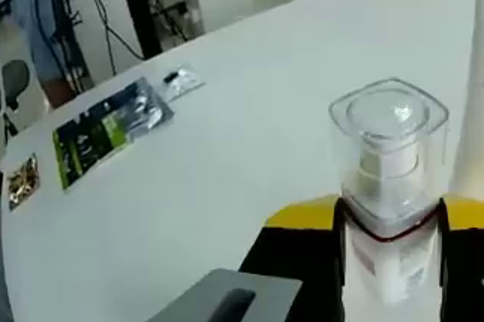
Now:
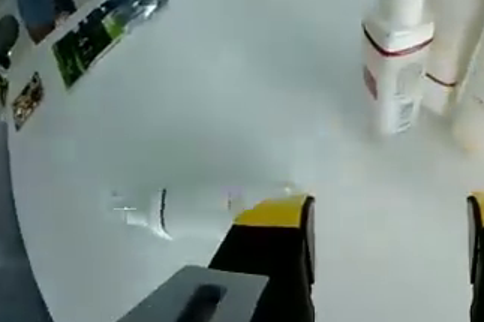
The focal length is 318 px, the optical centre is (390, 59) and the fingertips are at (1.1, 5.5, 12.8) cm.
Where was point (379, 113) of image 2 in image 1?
[382, 287]
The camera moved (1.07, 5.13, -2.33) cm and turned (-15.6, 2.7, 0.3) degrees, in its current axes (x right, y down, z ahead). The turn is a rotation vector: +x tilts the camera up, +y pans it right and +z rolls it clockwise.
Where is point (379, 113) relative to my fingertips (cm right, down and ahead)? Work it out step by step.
In image 1: (382, 287)
Lens distortion: too large to triangulate
Depth by eye: about 17.6 cm
Right of the camera = (x - centre x) * depth / focal length = (379 - 390) * 17.6 / 318 = -0.6 cm
Down from the camera = (y - centre y) * depth / focal length = (113 - 59) * 17.6 / 318 = 3.0 cm
Offset = (right, down, depth) - fingertips = (-0.6, 3.0, 17.6) - (1.1, 5.5, 12.8) = (-1.7, -2.5, 4.8) cm
Between the fingers? no
